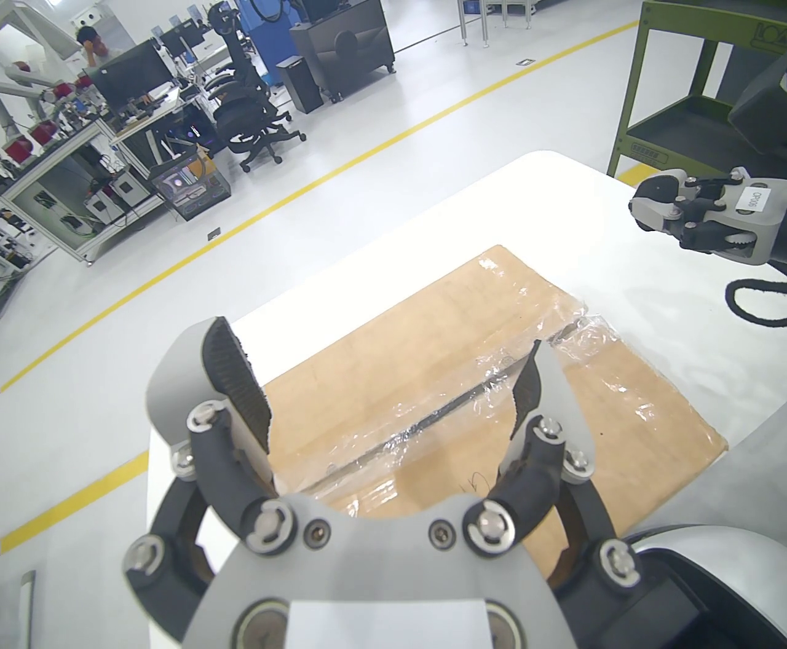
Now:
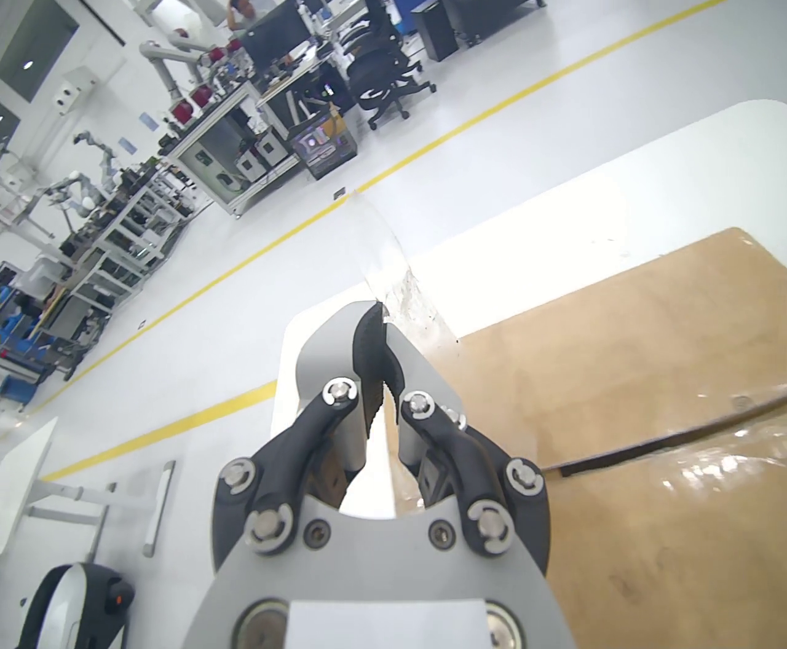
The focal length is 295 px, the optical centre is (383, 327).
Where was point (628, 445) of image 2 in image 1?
[441, 404]
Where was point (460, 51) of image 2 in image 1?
[325, 106]
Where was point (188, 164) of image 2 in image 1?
[24, 207]
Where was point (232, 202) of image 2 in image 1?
[81, 247]
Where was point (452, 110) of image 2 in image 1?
[323, 156]
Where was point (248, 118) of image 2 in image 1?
[101, 156]
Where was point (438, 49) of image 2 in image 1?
[305, 102]
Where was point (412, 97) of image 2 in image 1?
[284, 144]
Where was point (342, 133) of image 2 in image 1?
[213, 174]
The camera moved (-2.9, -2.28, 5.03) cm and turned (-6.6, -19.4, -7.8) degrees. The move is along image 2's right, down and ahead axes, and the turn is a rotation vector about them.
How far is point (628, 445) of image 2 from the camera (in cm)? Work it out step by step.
In image 1: (441, 404)
Lens distortion: too large to triangulate
Estimated depth ≈ 17.0 cm
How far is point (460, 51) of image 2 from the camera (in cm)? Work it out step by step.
In image 1: (325, 106)
Lens distortion: too large to triangulate
Estimated depth ≈ 264.0 cm
